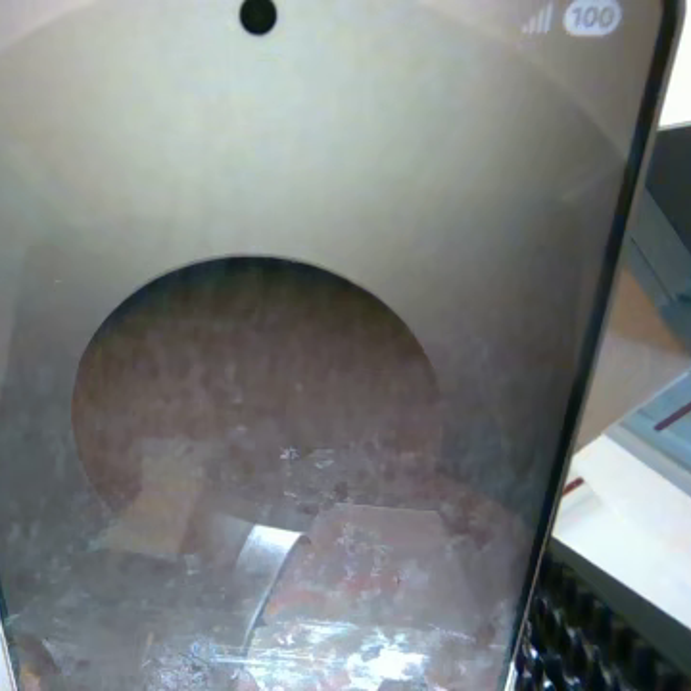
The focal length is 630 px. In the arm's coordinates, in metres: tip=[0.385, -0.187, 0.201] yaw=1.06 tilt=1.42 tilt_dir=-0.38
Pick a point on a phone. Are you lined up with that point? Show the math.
Phone: at (269, 202)
Spot straight below the gripper: (253, 566)
Gap right in the picture ≈ 0.037 m
Gap up in the picture ≈ 0.012 m
Picture right, in the arm's axes = (cos(yaw), sin(yaw)) = (cos(1.06), sin(1.06)) = (0.489, 0.872)
Picture up, in the arm's axes = (-sin(yaw), cos(yaw)) = (-0.872, 0.489)
Move = gap right × picture right + gap up × picture up = 0.037 × (0.489, 0.872) + 0.012 × (-0.872, 0.489) = (0.008, 0.038) m
New position = tip + move = (0.385, -0.187) + (0.008, 0.038) = (0.393, -0.149) m
Length of the move = √(0.008² + 0.038²) = 0.039 m
Lined up (within 0.02 m)? 0.039 ≥ 0.02, so no
